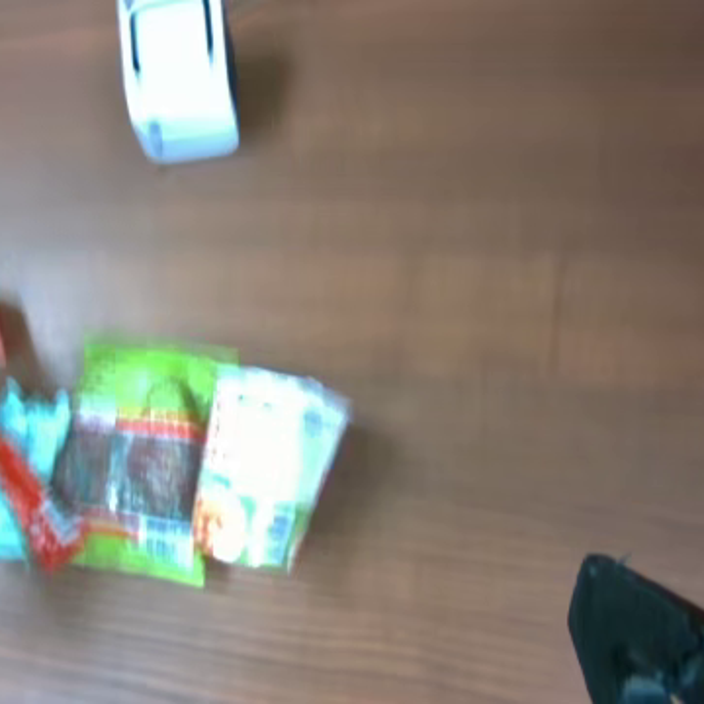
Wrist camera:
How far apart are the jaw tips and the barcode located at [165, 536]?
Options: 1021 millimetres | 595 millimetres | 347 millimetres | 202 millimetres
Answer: 347 millimetres
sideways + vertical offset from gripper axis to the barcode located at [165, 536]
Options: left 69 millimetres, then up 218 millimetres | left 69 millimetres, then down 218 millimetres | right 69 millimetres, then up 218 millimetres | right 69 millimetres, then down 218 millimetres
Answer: left 69 millimetres, then down 218 millimetres
